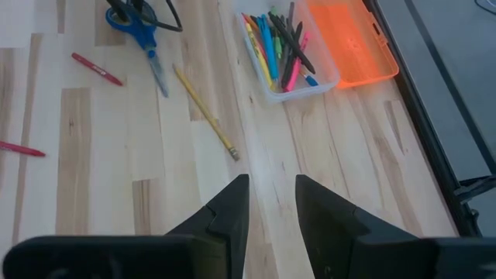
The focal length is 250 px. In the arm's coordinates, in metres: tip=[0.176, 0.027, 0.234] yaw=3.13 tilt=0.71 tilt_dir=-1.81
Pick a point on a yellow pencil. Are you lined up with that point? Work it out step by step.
Yellow pencil: at (233, 151)
Spot straight below the gripper: (221, 213)
Error right in the picture ≈ 0.015 m
Error up in the picture ≈ 0.090 m
Picture right, in the arm's axes = (cos(yaw), sin(yaw)) = (cos(3.13), sin(3.13)) = (-1.000, 0.012)
Picture up, in the arm's axes = (-sin(yaw), cos(yaw)) = (-0.012, -1.000)
Move = error right × picture right + error up × picture up = 0.015 × (-1.000, 0.012) + 0.090 × (-0.012, -1.000) = (-0.016, -0.090) m
New position = tip + move = (0.176, 0.027) + (-0.016, -0.090) = (0.160, -0.063) m
Length of the move = √((-0.016)² + (-0.090)²) = 0.091 m
Lined up (within 0.02 m)? 0.091 ≥ 0.02, so no
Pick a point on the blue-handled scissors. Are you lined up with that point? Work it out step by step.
Blue-handled scissors: at (138, 28)
Spot straight below the gripper: (221, 213)
Error right in the picture ≈ -0.145 m
Error up in the picture ≈ 0.282 m
Picture right, in the arm's axes = (cos(yaw), sin(yaw)) = (cos(3.13), sin(3.13)) = (-1.000, 0.012)
Picture up, in the arm's axes = (-sin(yaw), cos(yaw)) = (-0.012, -1.000)
Move = error right × picture right + error up × picture up = -0.145 × (-1.000, 0.012) + 0.282 × (-0.012, -1.000) = (0.142, -0.284) m
New position = tip + move = (0.176, 0.027) + (0.142, -0.284) = (0.318, -0.257) m
Length of the move = √(0.142² + (-0.284)²) = 0.318 m
Lined up (within 0.02 m)? 0.318 ≥ 0.02, so no
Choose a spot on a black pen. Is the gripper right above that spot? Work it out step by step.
Black pen: at (293, 43)
Spot straight below the gripper: (221, 213)
Error right in the picture ≈ 0.113 m
Error up in the picture ≈ 0.287 m
Picture right, in the arm's axes = (cos(yaw), sin(yaw)) = (cos(3.13), sin(3.13)) = (-1.000, 0.012)
Picture up, in the arm's axes = (-sin(yaw), cos(yaw)) = (-0.012, -1.000)
Move = error right × picture right + error up × picture up = 0.113 × (-1.000, 0.012) + 0.287 × (-0.012, -1.000) = (-0.116, -0.286) m
New position = tip + move = (0.176, 0.027) + (-0.116, -0.286) = (0.060, -0.259) m
Length of the move = √((-0.116)² + (-0.286)²) = 0.309 m
Lined up (within 0.02 m)? 0.309 ≥ 0.02, so no
